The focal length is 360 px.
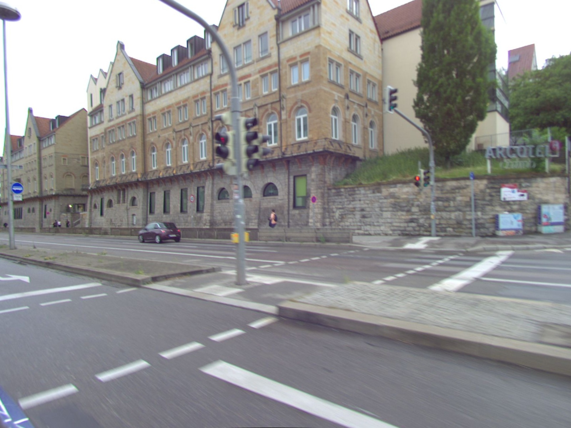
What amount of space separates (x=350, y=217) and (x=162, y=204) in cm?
2187

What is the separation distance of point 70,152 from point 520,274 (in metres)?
67.6

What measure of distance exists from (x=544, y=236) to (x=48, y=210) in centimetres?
6758

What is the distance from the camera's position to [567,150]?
26.0 meters

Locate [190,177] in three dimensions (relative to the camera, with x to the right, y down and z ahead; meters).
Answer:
(-8.94, -3.29, 33.13)

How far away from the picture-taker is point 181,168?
34.6 meters

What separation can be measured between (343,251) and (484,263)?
582cm

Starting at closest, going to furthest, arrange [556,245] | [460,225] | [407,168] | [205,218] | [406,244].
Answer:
[556,245]
[406,244]
[460,225]
[407,168]
[205,218]

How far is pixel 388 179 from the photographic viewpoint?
2162 cm

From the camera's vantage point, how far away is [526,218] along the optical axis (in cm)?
1838

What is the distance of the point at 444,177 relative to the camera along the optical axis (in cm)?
1905

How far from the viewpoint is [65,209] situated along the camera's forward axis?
58.5 metres

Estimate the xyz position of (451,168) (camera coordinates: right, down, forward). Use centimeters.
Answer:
(957, -251, 2077)

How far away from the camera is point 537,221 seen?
18.4 metres

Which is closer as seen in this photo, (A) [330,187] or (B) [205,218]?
(A) [330,187]

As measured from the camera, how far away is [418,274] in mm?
8917

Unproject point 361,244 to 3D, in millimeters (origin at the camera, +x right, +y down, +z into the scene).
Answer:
(3813, 1476, 17982)

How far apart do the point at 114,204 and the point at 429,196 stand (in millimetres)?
36527

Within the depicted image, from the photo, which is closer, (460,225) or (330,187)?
(460,225)

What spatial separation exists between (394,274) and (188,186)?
27.6 m

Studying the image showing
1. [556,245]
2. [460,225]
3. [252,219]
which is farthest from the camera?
[252,219]

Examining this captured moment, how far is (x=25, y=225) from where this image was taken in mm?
66351
